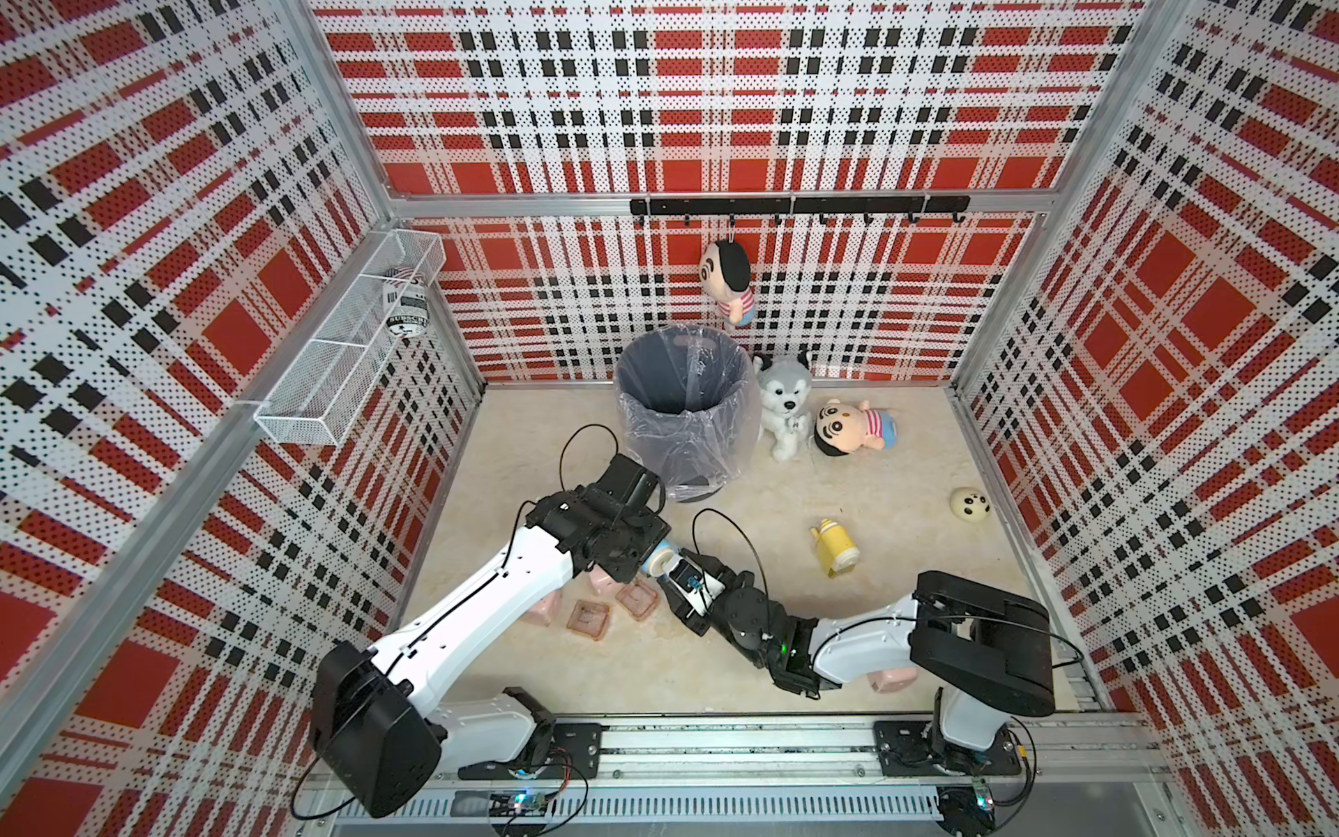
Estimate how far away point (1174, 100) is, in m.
0.718
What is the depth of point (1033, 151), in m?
0.868
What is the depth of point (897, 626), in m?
0.517
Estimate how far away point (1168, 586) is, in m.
0.736
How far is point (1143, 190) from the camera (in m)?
0.768
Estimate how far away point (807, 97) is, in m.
0.799
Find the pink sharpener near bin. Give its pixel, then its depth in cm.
(605, 586), 86.1 cm
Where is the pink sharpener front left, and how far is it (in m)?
(543, 612), 0.824 m
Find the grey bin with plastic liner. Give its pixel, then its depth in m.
(688, 397), 0.990 m
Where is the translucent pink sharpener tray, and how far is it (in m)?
(591, 620), 0.879 m
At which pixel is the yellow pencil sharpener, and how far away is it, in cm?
(837, 550), 88.5 cm
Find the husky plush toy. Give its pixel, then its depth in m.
(785, 382), 0.970 m
